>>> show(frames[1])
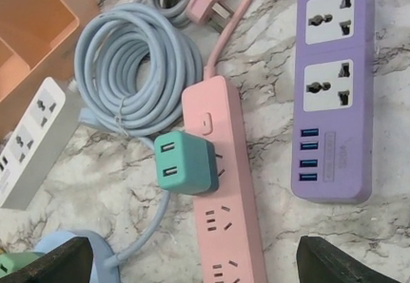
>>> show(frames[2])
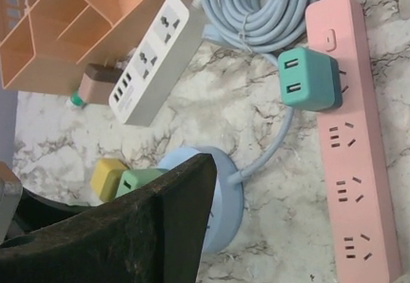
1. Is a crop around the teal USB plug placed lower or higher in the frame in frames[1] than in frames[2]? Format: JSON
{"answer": "lower"}
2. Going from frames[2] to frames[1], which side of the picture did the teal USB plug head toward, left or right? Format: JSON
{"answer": "left"}
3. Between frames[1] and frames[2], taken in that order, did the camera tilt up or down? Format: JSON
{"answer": "down"}
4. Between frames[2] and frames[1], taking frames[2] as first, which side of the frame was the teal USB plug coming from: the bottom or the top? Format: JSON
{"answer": "the top"}
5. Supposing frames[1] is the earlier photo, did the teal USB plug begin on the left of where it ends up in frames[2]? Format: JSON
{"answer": "yes"}
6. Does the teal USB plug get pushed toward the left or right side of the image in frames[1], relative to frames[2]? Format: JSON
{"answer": "left"}
